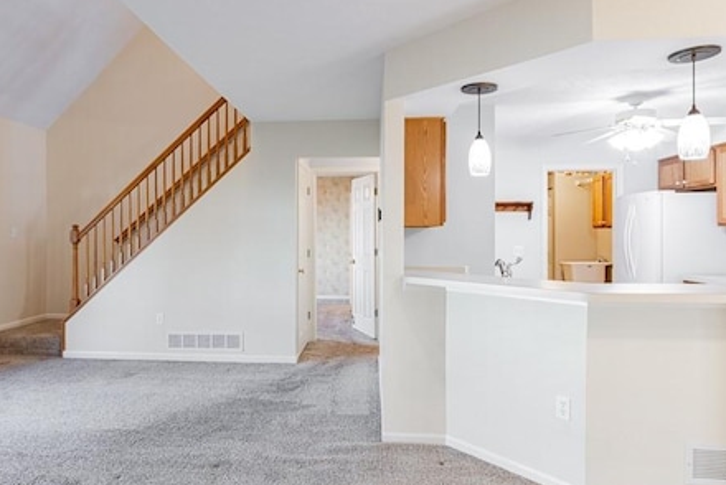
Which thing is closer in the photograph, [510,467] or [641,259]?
[510,467]

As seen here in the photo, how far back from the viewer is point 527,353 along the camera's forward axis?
2.71 meters

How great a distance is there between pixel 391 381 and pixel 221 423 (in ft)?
3.98

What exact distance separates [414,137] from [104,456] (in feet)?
9.29

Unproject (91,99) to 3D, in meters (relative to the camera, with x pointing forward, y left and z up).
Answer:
(6.18, 3.52, 1.84)

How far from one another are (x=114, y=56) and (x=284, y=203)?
3.27 metres

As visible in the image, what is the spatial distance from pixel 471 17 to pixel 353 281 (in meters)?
4.84

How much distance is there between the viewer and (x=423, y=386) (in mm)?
3122

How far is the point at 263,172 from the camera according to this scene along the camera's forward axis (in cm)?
506

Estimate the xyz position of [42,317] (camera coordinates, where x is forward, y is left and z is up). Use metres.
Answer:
(6.05, 4.10, -0.96)

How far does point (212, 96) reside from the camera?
632 cm

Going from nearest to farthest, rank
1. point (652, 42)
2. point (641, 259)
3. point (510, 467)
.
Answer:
1. point (652, 42)
2. point (510, 467)
3. point (641, 259)

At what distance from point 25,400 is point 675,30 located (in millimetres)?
4727

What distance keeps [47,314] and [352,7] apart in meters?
5.86

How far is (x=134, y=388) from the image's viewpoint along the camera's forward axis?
405 cm

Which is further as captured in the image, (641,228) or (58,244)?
(58,244)

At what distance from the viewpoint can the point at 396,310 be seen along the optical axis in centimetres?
311

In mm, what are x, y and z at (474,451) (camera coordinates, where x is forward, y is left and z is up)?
(2947, -635, -1212)

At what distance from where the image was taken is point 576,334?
2500 millimetres

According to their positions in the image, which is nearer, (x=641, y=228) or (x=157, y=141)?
(x=641, y=228)

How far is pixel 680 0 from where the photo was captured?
2.24 meters

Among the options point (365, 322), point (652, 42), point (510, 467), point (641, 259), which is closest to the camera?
point (652, 42)

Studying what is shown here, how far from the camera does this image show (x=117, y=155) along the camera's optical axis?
6204 millimetres
